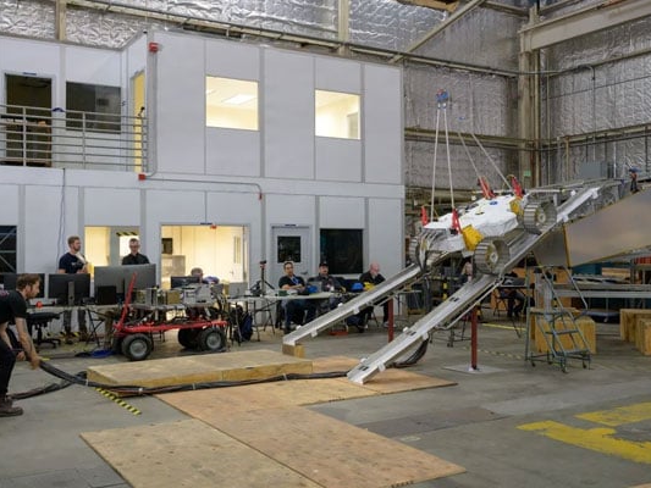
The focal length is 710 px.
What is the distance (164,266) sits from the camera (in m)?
15.4

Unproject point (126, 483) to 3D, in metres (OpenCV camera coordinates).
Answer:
(-1.48, 1.79, 5.23)

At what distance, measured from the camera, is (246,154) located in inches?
624

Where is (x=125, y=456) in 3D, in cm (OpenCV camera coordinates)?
(-165, 176, 579)

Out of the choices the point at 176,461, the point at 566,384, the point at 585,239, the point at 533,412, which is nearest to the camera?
the point at 176,461

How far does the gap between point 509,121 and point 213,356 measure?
61.1ft

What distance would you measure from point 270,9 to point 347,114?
4984 mm

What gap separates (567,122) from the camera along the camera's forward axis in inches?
965

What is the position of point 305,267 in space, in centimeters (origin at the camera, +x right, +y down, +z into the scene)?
(-46, 56, 1659)

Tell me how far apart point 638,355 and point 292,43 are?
13.4 metres

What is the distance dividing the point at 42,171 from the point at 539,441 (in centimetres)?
1069

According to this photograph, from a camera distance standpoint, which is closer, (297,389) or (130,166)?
(297,389)

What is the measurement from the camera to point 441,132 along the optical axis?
920 inches

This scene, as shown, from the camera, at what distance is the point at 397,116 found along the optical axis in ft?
59.7

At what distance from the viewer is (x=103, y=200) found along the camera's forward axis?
46.4ft

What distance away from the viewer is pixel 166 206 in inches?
581

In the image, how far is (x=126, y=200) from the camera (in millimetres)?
14333

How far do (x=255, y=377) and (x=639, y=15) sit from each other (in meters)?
17.7

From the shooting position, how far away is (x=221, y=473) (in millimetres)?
5398

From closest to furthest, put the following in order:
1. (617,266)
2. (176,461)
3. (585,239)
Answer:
(176,461)
(585,239)
(617,266)

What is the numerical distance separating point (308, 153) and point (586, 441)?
444 inches

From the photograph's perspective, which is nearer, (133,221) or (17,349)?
(17,349)

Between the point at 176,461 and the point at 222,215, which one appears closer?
the point at 176,461
